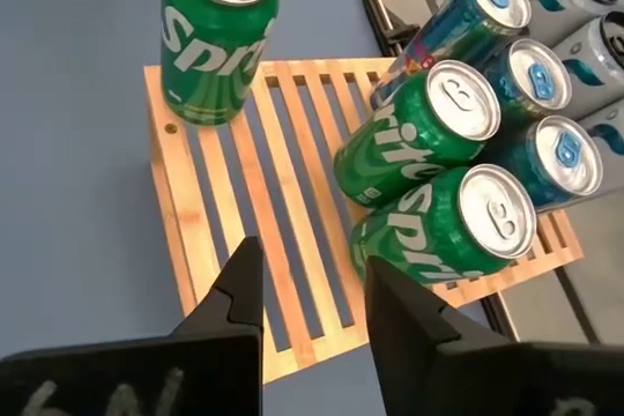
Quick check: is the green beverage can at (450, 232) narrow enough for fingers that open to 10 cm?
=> yep
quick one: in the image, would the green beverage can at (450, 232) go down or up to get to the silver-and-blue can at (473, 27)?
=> up
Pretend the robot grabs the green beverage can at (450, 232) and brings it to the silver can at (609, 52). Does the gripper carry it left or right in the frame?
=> right
